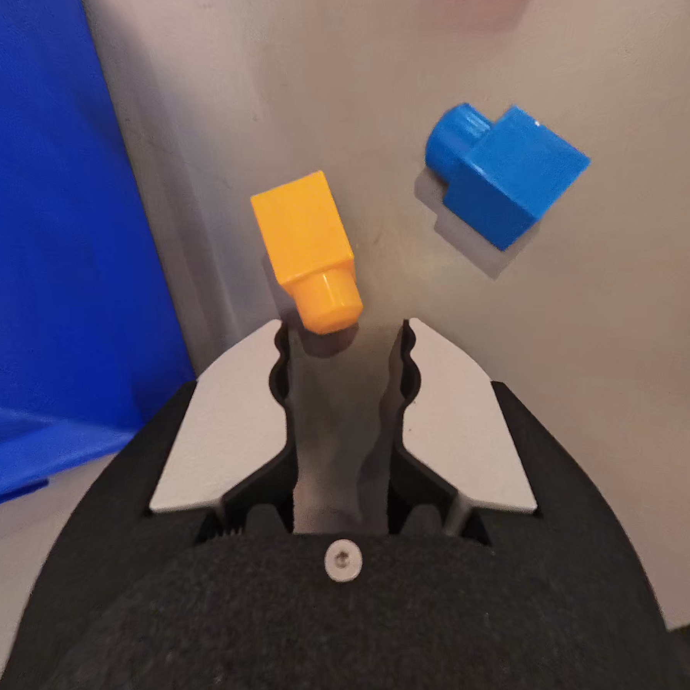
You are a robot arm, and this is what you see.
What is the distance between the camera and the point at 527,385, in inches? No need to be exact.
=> Relative to the camera, the point at 527,385 sits at a depth of 5 in.
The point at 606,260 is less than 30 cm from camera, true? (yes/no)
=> Yes.
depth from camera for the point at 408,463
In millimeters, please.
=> Along the camera's viewing axis, the point at 408,463 is 69 mm out.
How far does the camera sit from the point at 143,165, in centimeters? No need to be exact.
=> The point at 143,165 appears at a camera distance of 16 cm.
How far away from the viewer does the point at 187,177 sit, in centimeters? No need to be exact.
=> The depth of the point at 187,177 is 16 cm.
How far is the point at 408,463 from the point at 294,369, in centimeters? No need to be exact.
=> Measured in 3D, the distance from the point at 408,463 to the point at 294,369 is 9 cm.
